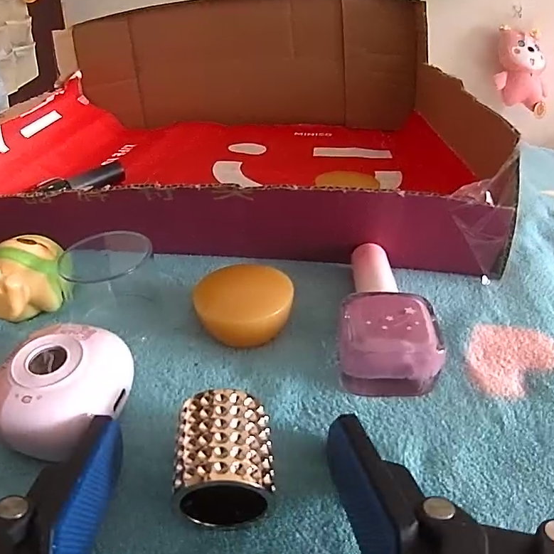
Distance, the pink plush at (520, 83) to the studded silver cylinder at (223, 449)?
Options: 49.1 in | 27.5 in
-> 49.1 in
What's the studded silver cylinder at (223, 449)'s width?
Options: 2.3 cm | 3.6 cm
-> 2.3 cm
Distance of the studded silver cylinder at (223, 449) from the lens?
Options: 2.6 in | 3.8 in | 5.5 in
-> 3.8 in
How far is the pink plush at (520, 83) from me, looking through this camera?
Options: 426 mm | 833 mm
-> 833 mm
